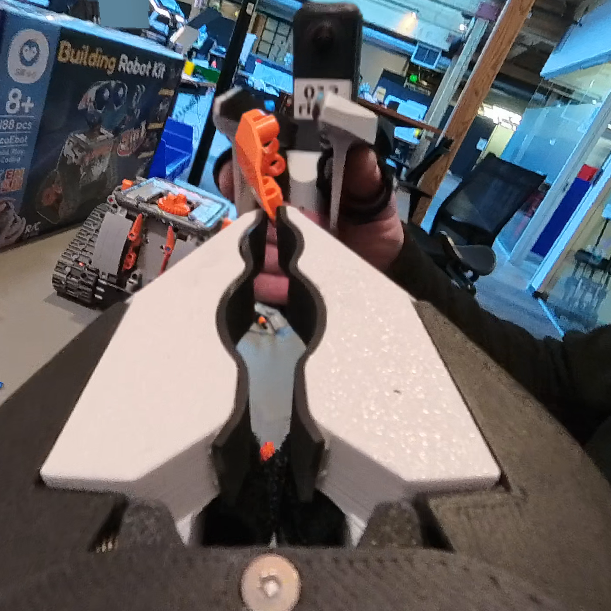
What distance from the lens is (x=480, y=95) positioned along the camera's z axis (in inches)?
147.34

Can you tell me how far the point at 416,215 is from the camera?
4041 millimetres

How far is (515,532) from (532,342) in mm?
417

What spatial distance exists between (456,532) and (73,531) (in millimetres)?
47

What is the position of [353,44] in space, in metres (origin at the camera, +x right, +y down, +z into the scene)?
(0.031, -0.171, 0.293)

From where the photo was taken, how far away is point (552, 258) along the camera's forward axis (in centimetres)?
439.7

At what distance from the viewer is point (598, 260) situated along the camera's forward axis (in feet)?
13.515

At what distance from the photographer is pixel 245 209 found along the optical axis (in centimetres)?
23.2

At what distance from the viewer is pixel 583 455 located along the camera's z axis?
0.235 ft

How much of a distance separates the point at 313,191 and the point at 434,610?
243mm

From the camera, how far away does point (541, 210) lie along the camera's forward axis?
4.788 meters

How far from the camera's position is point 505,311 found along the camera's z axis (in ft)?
12.330

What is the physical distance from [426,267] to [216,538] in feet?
0.758

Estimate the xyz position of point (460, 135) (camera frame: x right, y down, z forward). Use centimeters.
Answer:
(128.0, -143.5, 387.2)

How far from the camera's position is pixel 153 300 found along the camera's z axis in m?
0.094

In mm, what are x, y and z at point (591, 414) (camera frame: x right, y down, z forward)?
(226, 82, 401)
